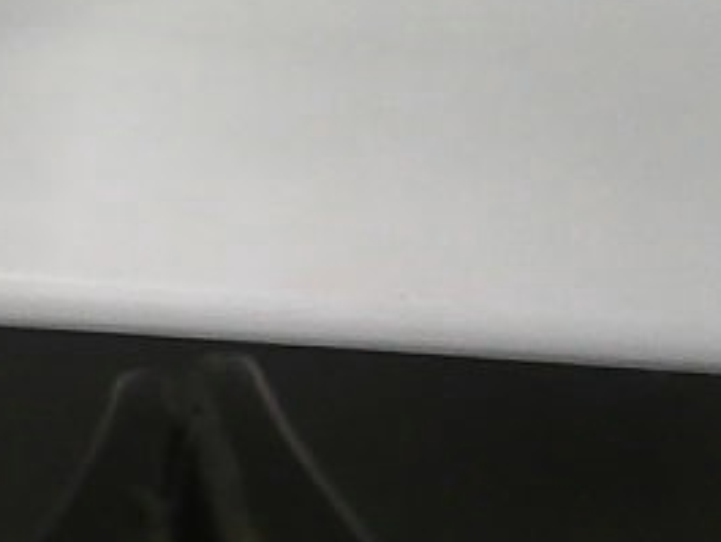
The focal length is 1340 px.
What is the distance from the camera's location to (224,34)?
1.418 ft

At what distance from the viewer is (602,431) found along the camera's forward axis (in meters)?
0.969

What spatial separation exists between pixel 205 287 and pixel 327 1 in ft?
0.365

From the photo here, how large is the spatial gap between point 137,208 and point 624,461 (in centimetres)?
64.8

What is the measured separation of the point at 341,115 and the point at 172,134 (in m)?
0.054

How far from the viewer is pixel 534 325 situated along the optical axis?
0.403 metres

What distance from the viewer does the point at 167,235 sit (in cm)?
40.0

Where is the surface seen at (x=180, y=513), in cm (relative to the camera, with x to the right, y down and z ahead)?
(-1.2, 1.6, 9.0)

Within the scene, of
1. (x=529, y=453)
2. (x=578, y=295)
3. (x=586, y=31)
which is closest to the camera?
(x=578, y=295)

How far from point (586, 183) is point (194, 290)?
0.410 feet

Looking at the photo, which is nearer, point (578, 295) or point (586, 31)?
point (578, 295)

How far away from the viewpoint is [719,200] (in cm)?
42.7

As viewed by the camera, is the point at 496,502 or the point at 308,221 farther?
the point at 496,502

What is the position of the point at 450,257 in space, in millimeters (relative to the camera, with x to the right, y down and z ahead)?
(26, -4, 408)

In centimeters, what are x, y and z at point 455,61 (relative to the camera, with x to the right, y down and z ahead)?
(3.1, -6.8, 43.7)

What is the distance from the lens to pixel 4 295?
38.7 centimetres

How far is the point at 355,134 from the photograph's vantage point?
422 mm

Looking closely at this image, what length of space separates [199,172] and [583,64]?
5.13 inches

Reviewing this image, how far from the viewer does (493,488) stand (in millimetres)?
964

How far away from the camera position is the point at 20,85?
0.416m

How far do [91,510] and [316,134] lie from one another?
33.7 cm

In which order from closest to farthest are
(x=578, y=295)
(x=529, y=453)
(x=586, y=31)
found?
1. (x=578, y=295)
2. (x=586, y=31)
3. (x=529, y=453)
